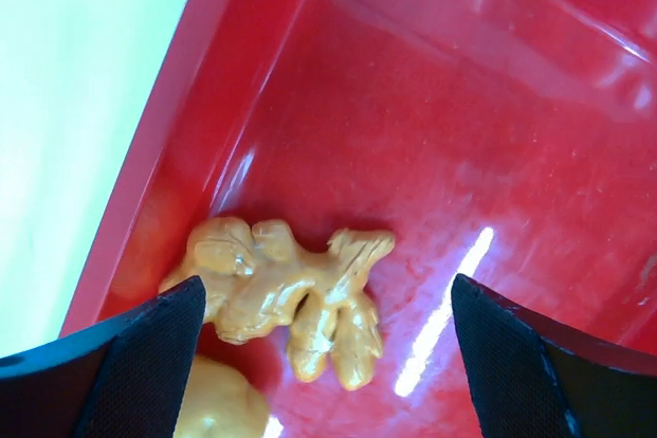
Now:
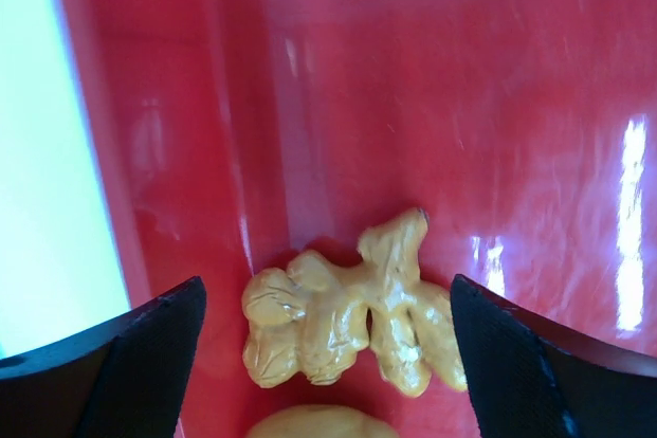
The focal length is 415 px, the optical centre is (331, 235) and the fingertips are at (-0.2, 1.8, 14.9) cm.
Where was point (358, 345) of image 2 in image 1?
[282, 320]
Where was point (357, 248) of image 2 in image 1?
[329, 239]
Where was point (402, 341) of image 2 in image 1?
[323, 332]
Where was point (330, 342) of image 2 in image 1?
[263, 308]
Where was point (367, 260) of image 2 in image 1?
[333, 253]
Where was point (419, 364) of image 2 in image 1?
[324, 357]
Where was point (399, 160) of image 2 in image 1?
[397, 186]
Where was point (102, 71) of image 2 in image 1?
out of view
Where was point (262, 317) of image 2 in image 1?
[206, 259]
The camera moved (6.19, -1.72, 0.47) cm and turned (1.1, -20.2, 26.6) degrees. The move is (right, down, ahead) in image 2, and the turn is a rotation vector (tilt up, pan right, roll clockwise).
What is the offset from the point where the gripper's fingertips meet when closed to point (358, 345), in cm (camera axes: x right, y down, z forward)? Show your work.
Match in image 1: (282, 320)
Lens distortion: small
Corrected for the turn = (282, 320) rotated by (-1.1, 20.2, -26.6) degrees = (473, 310)
Disparity in x = 473 - 358 = 115 px
Pixels from centre = 473 - 331 = 142 px
Depth = (focal length * move right - pixels from centre * move ahead) / disparity = (415 * 6.19 - 142 * 0.47) / 115 = (2568.85 - 66.74) / 115 = 2502.11 / 115 = 21.8 cm
Right of the camera = (x - centre x) * depth / focal length = (358 - 331) * 21.8 / 415 = 1.4 cm
Down from the camera = (y - centre y) * depth / focal length = (345 - 235) * 21.8 / 415 = 5.8 cm
Offset = (right, down, depth) - fingertips = (1.4, 5.8, 21.8) - (-0.2, 1.8, 14.9) = (1.6, 4.0, 6.9) cm
If I closed now, would that point be between the fingertips? no
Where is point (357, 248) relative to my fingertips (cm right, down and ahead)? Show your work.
Match in image 1: (329, 239)
Lens distortion: small
Corrected for the turn = (329, 239) rotated by (-1.1, 20.2, -26.6) degrees = (480, 213)
Disparity in x = 480 - 357 = 123 px
Pixels from centre = 480 - 331 = 149 px
Depth = (focal length * move right - pixels from centre * move ahead) / disparity = (415 * 6.19 - 149 * 0.47) / 123 = (2568.85 - 70.03) / 123 = 2498.82 / 123 = 20.3 cm
Right of the camera = (x - centre x) * depth / focal length = (357 - 331) * 20.3 / 415 = 1.3 cm
Down from the camera = (y - centre y) * depth / focal length = (248 - 235) * 20.3 / 415 = 0.6 cm
Offset = (right, down, depth) - fingertips = (1.3, 0.6, 20.3) - (-0.2, 1.8, 14.9) = (1.5, -1.2, 5.4) cm
If I closed now, would that point be between the fingertips? no
